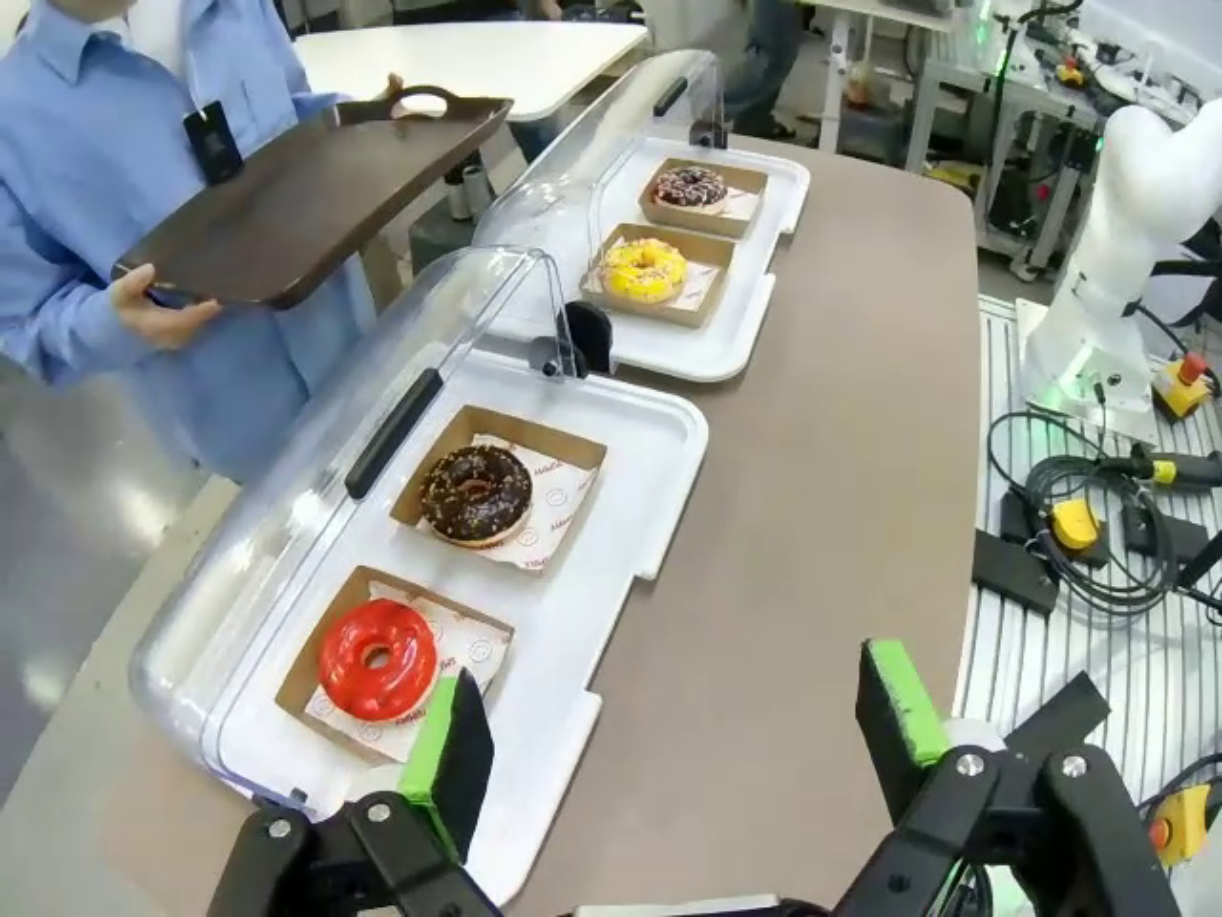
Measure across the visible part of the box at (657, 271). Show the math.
Physical size: about 14.1 cm
Endpoints: (595, 257), (721, 287)
Apparent size = sqrt((721 - 595)^2 + (287 - 257)^2) = 130 px
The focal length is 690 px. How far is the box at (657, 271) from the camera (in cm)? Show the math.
Depth = focal length * physical size / apparent size = 690 * 14.1 / 130 = 74.8 cm
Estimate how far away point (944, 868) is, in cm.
7.6
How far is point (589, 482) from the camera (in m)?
0.575
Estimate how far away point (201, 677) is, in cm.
31.1
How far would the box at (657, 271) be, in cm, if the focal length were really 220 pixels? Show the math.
Depth = focal length * physical size / apparent size = 220 * 14.1 / 130 = 23.9 cm
